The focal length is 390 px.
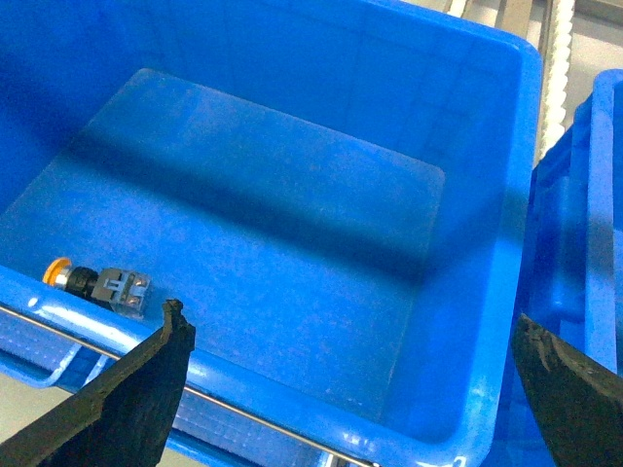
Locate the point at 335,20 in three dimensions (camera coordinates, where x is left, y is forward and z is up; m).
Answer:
(-0.015, 0.336, 0.194)

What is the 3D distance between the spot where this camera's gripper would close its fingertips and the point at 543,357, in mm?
44

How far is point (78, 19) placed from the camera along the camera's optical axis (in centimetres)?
37.4

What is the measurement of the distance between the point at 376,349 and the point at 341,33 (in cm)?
28.3

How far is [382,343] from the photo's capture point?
34.7cm

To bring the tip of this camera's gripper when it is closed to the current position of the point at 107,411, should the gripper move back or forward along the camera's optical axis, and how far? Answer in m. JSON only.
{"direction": "back", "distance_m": 0.034}

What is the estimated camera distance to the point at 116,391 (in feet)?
0.232

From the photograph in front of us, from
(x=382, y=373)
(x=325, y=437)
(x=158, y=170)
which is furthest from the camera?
(x=158, y=170)

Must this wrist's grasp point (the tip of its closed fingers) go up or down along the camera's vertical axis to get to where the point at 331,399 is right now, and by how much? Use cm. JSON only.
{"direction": "down", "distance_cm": 10.7}

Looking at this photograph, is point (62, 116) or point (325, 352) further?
point (62, 116)

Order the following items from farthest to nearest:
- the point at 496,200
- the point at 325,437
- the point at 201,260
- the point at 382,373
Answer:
the point at 201,260
the point at 382,373
the point at 496,200
the point at 325,437

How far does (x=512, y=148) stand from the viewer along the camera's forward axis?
254mm

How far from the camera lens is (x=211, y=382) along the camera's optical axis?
0.559ft

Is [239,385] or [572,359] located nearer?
[572,359]

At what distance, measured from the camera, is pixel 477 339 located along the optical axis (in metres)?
0.191

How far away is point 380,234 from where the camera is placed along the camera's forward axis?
1.308ft

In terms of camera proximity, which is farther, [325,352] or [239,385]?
[325,352]

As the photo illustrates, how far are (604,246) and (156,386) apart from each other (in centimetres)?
24.4

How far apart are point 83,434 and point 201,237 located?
0.332 meters

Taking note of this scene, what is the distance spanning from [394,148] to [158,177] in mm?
260

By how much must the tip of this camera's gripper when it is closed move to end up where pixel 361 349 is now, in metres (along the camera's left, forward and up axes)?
(-0.029, 0.242, -0.071)

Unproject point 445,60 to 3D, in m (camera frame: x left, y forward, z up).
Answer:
(-0.109, 0.330, 0.156)

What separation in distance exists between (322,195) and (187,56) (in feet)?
0.728

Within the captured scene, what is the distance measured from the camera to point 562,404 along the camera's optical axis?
82 mm

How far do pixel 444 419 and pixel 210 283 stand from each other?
0.240m

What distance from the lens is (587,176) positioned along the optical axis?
261mm

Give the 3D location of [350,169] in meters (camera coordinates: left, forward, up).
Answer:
(-0.036, 0.431, 0.081)
